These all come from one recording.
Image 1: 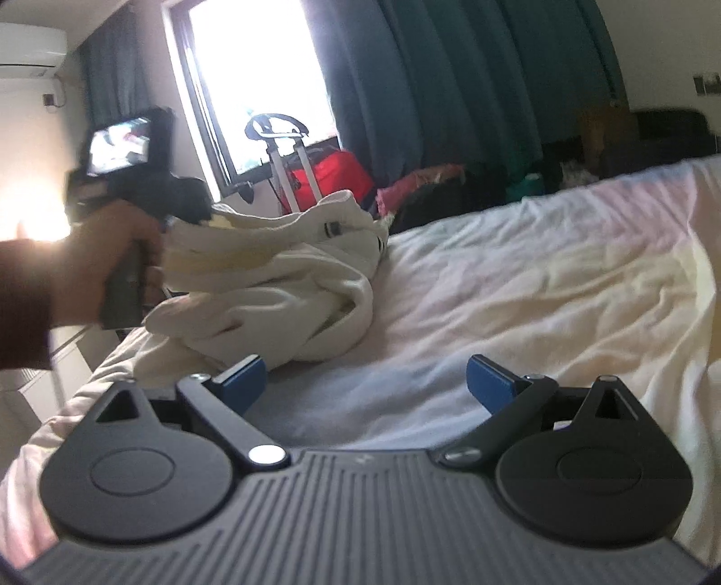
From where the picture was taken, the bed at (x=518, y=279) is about 33.2 cm away.
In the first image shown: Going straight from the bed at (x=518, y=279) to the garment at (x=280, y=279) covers 25.6 cm.
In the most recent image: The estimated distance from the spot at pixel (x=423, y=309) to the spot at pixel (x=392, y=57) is 141.9 cm.
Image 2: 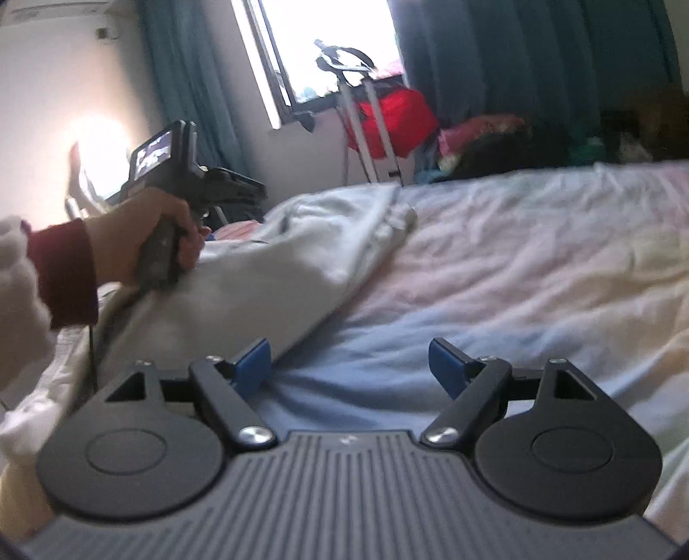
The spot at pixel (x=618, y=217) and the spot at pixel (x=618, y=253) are 9.1 cm apart.
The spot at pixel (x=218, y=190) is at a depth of 32.1 cm.
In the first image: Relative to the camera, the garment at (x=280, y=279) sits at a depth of 35.0 cm.
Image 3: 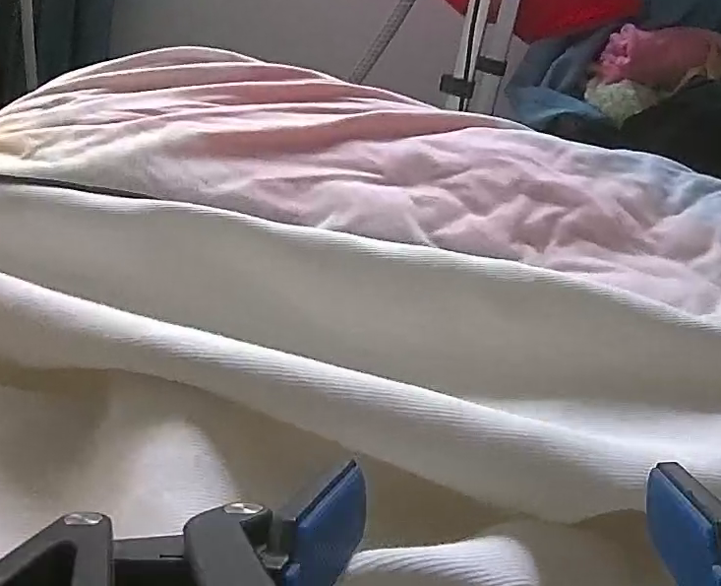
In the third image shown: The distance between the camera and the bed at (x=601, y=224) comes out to 45.2 cm.
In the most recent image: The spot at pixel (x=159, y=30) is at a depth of 171.8 cm.
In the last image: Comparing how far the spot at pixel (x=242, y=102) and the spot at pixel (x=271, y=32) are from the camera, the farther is the spot at pixel (x=271, y=32).
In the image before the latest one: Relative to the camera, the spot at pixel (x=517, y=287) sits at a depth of 27.3 cm.
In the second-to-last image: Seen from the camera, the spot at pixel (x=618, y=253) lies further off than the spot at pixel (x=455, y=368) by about 14.5 cm.
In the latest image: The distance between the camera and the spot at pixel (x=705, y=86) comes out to 103.0 cm.
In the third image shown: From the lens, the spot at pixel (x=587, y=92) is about 129.5 cm away.
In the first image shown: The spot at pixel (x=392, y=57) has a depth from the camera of 128.0 cm.
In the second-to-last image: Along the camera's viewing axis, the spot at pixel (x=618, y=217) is 29.6 cm out.
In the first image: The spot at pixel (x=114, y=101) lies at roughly 141.5 cm from the camera.
